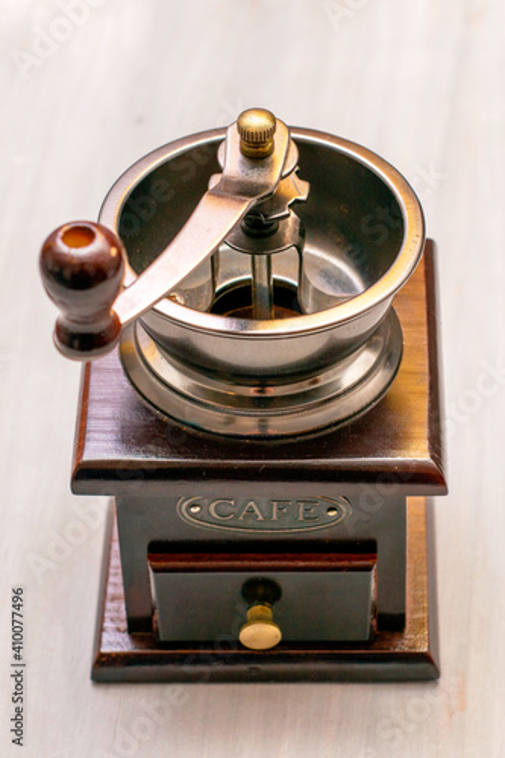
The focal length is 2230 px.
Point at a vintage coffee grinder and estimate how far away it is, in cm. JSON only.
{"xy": [260, 410], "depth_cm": 68.7}
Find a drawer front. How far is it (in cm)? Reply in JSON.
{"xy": [297, 605], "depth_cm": 74.9}
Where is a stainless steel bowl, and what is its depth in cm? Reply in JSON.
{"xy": [325, 287], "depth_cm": 73.7}
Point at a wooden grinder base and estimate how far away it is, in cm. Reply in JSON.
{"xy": [281, 658], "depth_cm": 76.6}
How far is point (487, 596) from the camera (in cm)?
79.6
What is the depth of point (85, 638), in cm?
78.8
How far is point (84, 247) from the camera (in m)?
0.600
